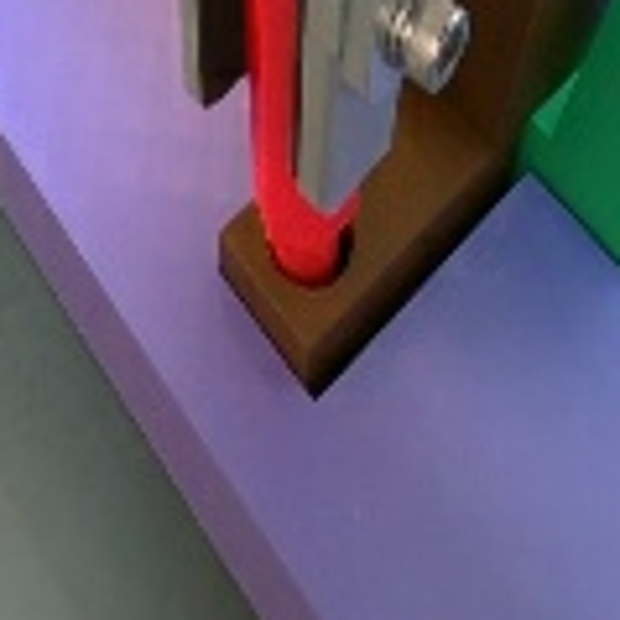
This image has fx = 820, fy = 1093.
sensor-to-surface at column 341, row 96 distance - 13.7 centimetres
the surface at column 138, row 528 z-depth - 21.8 centimetres
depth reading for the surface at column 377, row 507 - 17.2 centimetres
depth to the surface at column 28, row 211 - 21.3 centimetres
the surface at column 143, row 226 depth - 19.0 centimetres
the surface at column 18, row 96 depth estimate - 20.0 centimetres
